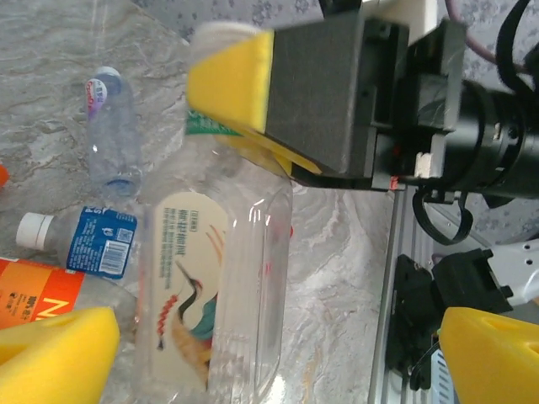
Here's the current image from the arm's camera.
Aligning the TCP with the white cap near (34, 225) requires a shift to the left.
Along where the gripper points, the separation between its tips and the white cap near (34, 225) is 169 mm.
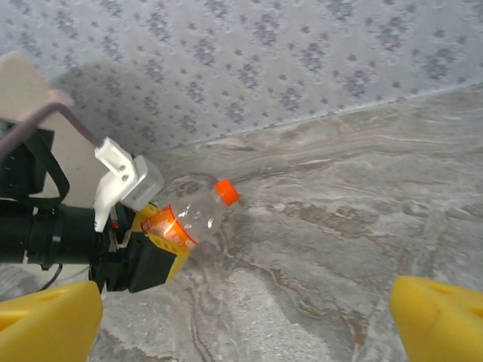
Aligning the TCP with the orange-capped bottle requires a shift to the left.
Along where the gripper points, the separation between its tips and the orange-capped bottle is 203 mm.
